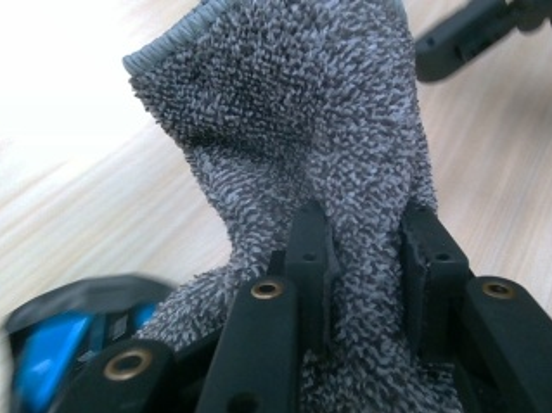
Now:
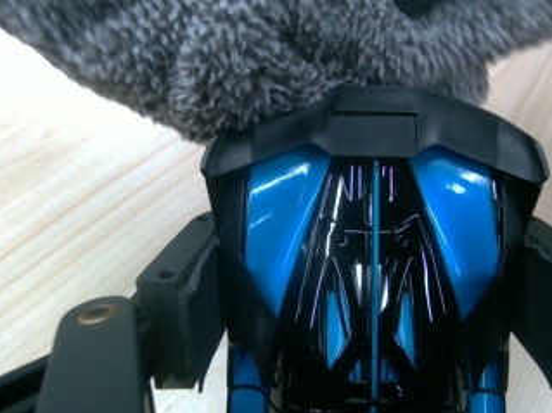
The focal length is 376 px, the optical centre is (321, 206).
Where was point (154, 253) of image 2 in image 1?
[84, 242]
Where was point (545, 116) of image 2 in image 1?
[456, 93]
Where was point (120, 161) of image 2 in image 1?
[47, 160]
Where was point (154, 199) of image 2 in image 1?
[83, 193]
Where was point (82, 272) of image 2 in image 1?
[11, 265]
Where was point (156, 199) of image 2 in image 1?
[84, 193]
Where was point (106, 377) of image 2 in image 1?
on the gripper
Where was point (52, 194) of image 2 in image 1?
out of view
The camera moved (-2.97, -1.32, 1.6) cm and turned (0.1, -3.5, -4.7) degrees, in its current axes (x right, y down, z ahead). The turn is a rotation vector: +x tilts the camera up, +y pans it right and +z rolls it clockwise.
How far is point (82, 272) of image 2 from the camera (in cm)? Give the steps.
In image 1: (11, 265)
Lens distortion: small
Corrected for the turn = (11, 265) rotated by (-0.1, 3.5, 4.7) degrees = (44, 239)
Disparity in x = 44 - 82 = -38 px
Pixels from centre = 44 - 321 = -277 px
Depth = (focal length × move right - pixels from centre × move ahead) / disparity = (376 × (-2.97) - (-277) × 1.6) / (-38) = (-1116.72 - (-443.2)) / (-38) = -673.52 / (-38) = 17.7 cm
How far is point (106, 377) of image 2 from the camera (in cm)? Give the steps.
In image 1: it moves with the camera, so can't triangulate
Depth by eye ≈ 4.6 cm
